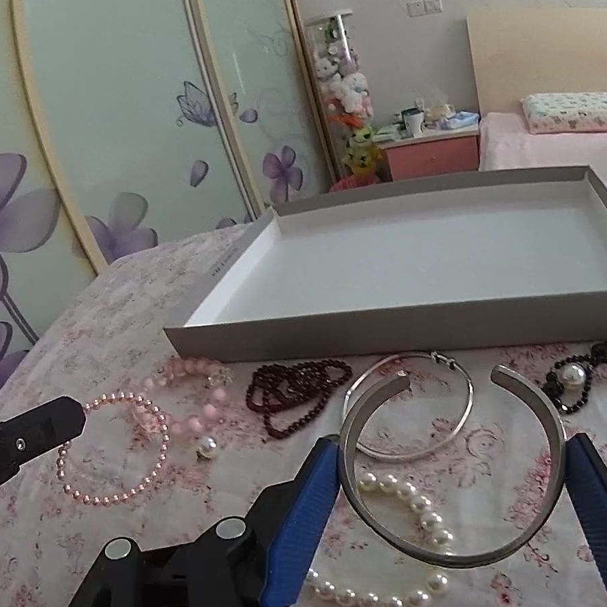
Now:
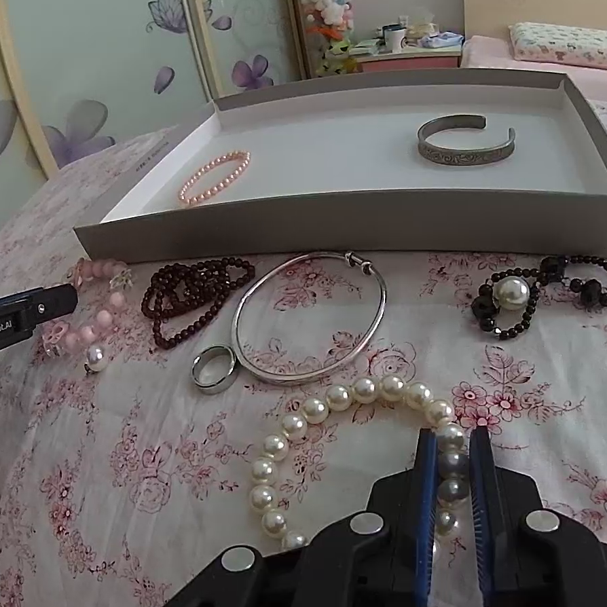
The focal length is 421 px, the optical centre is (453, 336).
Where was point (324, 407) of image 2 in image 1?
[436, 478]
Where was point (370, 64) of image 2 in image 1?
[395, 152]
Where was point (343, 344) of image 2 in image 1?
[442, 428]
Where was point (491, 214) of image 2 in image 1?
[549, 314]
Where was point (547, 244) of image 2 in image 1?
[593, 331]
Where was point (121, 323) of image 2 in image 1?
[225, 416]
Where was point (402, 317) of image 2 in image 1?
[486, 403]
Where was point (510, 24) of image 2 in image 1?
[521, 97]
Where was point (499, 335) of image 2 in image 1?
[565, 411]
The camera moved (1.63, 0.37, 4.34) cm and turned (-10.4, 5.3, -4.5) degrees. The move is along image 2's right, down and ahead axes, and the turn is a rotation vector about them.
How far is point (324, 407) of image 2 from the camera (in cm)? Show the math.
Match in image 1: (436, 478)
Lens distortion: too large to triangulate
Depth ≈ 13.7 cm
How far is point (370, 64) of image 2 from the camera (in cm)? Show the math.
Match in image 1: (395, 152)
Lens distortion: too large to triangulate
Depth ≈ 157.2 cm
